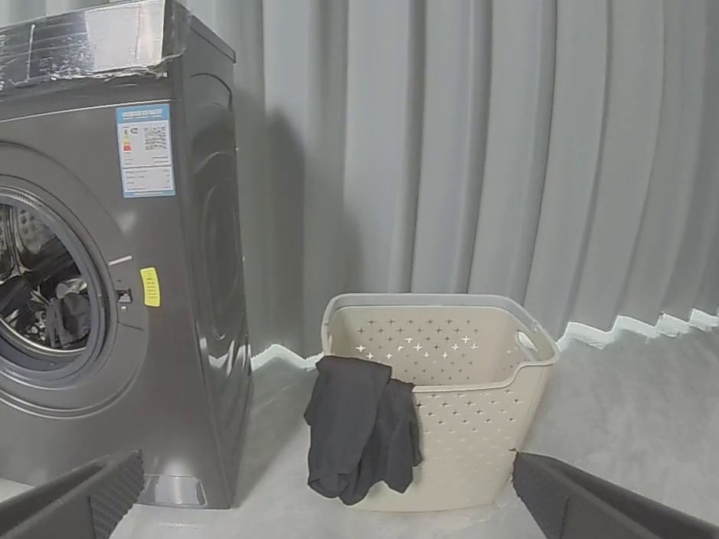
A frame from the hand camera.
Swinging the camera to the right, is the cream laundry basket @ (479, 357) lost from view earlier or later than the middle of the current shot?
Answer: Later.
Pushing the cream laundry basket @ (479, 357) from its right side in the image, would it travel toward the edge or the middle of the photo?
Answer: The middle.
